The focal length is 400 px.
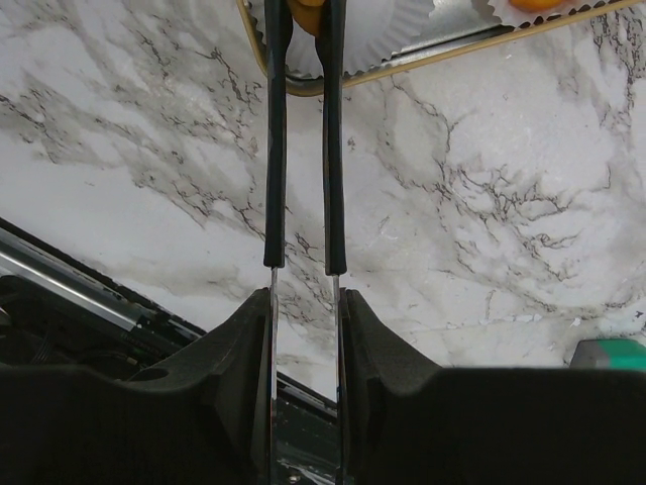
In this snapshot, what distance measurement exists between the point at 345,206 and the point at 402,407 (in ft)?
0.668

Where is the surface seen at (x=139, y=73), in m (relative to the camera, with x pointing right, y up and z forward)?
(-0.096, 0.090, 0.202)

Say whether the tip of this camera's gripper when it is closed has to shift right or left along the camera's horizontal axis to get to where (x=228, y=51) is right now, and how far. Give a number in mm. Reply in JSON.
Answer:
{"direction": "left", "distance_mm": 43}

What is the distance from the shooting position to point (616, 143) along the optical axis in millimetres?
230

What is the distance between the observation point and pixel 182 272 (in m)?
0.261

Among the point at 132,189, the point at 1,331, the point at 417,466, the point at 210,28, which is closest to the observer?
the point at 417,466

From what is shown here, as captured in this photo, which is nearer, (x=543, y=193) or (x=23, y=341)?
(x=543, y=193)

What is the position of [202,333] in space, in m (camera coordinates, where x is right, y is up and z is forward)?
(-0.090, -0.063, 0.288)

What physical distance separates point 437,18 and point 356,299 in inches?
6.03

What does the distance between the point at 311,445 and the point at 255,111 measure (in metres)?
0.284

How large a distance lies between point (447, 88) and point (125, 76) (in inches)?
6.67

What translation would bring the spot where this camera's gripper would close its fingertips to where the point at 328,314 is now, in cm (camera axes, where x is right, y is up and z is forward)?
(0.8, -2.9, 13.3)

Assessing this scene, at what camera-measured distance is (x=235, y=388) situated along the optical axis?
0.074 metres

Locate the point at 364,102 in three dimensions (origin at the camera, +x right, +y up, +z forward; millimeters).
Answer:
(21, 78, 214)

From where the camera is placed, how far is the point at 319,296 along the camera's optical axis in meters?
0.274

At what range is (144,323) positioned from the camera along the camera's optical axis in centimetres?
28.1

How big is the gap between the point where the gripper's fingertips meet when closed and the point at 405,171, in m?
0.118

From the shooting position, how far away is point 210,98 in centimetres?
21.0

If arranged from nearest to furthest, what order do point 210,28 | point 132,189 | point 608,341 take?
point 210,28
point 132,189
point 608,341

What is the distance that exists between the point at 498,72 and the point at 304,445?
322 millimetres

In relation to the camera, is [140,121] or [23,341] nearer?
[140,121]

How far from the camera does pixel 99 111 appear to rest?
21.0cm

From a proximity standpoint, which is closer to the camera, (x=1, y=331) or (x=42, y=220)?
(x=42, y=220)

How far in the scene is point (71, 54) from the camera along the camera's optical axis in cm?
19.7

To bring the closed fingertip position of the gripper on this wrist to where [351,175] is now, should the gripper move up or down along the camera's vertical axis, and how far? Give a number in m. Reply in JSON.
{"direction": "up", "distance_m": 0.061}

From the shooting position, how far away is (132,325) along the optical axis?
11.04 inches

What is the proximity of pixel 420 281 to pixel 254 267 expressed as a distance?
0.112 metres
